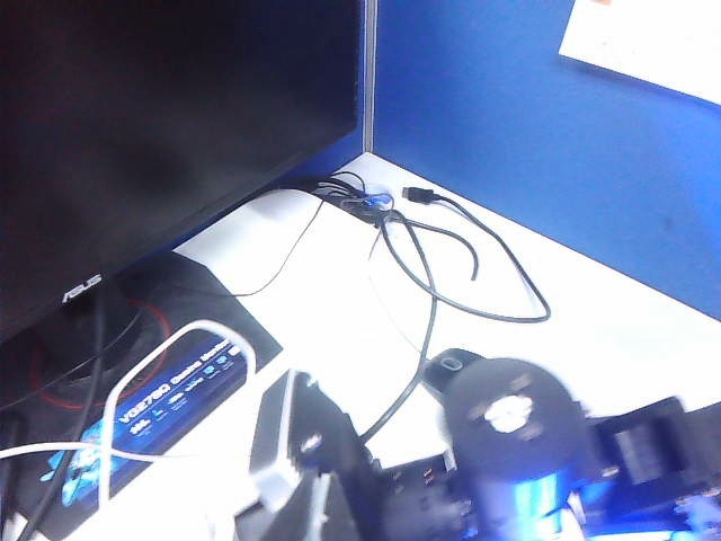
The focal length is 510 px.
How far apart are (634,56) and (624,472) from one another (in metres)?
0.434

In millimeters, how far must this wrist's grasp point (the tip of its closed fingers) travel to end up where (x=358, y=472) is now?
185

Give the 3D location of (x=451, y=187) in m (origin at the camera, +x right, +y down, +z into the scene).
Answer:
(0.124, -0.129, 0.785)

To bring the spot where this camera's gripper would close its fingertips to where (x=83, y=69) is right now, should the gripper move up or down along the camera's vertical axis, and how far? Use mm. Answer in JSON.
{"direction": "up", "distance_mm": 155}

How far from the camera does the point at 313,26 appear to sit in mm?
418

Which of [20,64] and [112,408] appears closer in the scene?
[20,64]

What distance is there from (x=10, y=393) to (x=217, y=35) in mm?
358

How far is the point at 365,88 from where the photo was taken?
774 mm

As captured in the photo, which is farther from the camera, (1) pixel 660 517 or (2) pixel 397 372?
(2) pixel 397 372

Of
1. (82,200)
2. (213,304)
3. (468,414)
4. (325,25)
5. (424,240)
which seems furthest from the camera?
(424,240)

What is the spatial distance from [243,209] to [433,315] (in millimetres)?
285

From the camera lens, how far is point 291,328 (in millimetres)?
529

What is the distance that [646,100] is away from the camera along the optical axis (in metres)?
0.537

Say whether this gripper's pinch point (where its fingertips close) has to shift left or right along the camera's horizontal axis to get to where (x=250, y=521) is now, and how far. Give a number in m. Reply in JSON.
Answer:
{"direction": "left", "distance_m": 0.061}

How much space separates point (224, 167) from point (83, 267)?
0.429 feet

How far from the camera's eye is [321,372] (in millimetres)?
494

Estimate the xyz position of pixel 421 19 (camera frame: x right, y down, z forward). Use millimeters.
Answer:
(66, -323, 657)

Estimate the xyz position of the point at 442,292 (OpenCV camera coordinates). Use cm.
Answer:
(8.5, 2.4, 60.1)

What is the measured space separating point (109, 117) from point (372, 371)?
30.8 centimetres

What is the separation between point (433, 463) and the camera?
29.3 cm

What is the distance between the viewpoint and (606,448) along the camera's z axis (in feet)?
0.840

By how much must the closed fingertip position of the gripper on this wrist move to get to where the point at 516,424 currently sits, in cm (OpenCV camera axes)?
(7.4, 3.0, 13.3)

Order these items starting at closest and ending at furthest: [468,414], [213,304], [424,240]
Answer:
[468,414] < [213,304] < [424,240]

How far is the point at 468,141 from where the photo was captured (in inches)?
28.16

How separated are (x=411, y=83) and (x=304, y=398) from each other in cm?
58.4

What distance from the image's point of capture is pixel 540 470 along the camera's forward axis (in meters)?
0.213

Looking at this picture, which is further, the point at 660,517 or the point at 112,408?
the point at 112,408
